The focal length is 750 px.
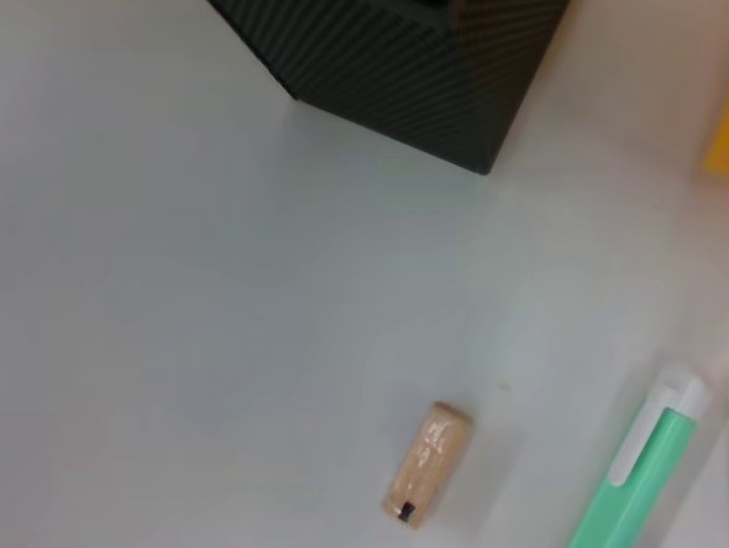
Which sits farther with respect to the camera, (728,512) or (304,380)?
(304,380)

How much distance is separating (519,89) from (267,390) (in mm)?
119

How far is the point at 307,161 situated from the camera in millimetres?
244

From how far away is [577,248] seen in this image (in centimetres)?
22.1

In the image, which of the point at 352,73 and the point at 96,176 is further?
the point at 96,176

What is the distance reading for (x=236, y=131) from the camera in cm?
25.1

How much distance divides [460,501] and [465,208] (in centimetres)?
8.7

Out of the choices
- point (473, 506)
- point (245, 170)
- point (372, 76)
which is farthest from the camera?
point (245, 170)

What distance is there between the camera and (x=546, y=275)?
22.2 centimetres

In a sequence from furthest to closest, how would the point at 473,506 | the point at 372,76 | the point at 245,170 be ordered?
the point at 245,170 → the point at 473,506 → the point at 372,76

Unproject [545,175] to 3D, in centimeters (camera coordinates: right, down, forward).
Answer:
(5.5, -3.0, 22.6)

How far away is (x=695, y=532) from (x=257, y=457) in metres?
0.127

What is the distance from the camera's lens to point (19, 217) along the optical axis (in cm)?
26.4

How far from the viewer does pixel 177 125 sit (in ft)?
0.841

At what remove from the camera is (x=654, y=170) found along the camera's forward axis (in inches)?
8.64

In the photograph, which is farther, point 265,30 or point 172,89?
point 172,89

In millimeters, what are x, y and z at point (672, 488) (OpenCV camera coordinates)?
(85, 59, 206)

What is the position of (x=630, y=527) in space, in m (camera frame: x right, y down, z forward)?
(0.071, 0.067, 0.199)

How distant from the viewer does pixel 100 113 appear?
0.264 meters

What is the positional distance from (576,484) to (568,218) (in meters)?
0.077

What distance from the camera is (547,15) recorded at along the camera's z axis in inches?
8.21

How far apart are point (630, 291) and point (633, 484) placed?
54mm

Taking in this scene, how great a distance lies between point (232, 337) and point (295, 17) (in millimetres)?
111
